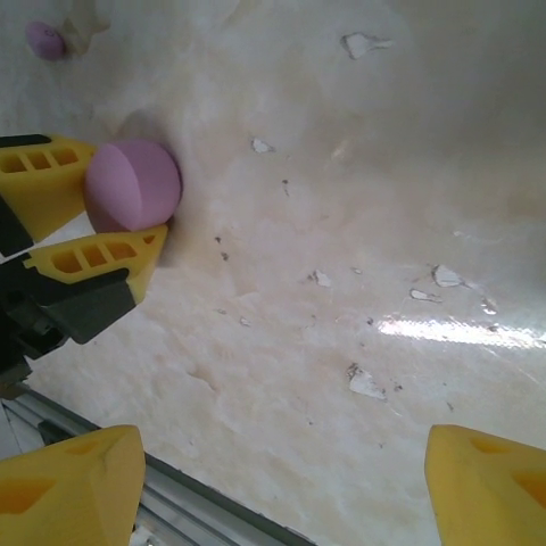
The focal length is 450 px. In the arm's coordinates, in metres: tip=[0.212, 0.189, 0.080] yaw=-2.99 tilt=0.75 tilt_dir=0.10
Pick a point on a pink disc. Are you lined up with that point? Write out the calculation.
Pink disc: at (134, 179)
Spot straight below the gripper: (436, 323)
Gap right in the picture ≈ -0.127 m
Gap up in the picture ≈ 0.032 m
Picture right, in the arm's axes = (cos(yaw), sin(yaw)) = (cos(-2.99), sin(-2.99)) = (-0.989, -0.151)
Picture up, in the arm's axes = (-sin(yaw), cos(yaw)) = (0.151, -0.989)
Move = gap right · picture right + gap up · picture up = -0.127 · (-0.989, -0.151) + 0.032 · (0.151, -0.989) = (0.130, -0.012) m
Goal = tip + move = (0.212, 0.189) + (0.130, -0.012) = (0.342, 0.177) m
Distance to move = √(0.130² + (-0.012)²) = 0.131 m
Lined up (within 0.02 m)? 0.131 ≥ 0.02, so no
